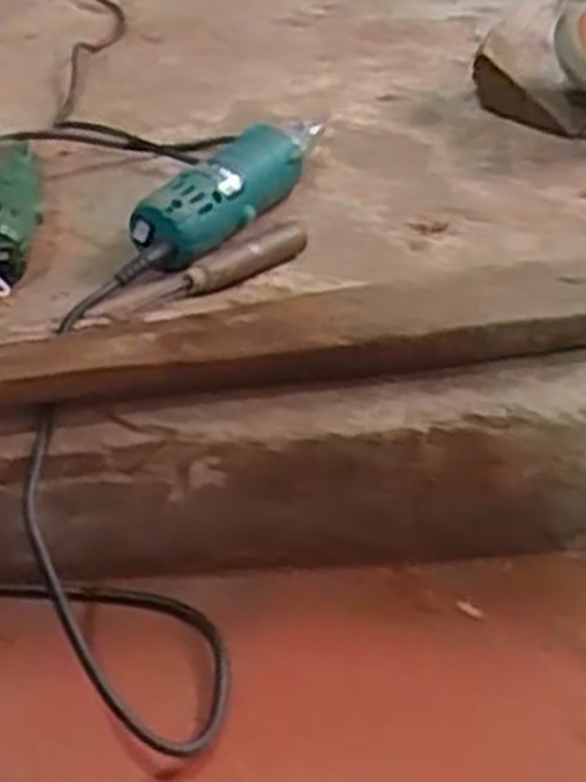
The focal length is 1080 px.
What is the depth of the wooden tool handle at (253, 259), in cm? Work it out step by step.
Edges: (185, 288), (307, 232)
Actual size across the view ≈ 8.7 cm
Size in the image = √((307 - 185)² + (288 - 232)²) = 134 px
Distance = focal length × actual size / size in the image = 1080 × 8.7 / 134 = 70.1 cm
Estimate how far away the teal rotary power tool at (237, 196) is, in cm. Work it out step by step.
Edges: (139, 250), (319, 123)
Actual size across the view ≈ 15.3 cm
Size in the image = √((319 - 139)² + (250 - 123)²) = 220 px
Distance = focal length × actual size / size in the image = 1080 × 15.3 / 220 = 75.1 cm
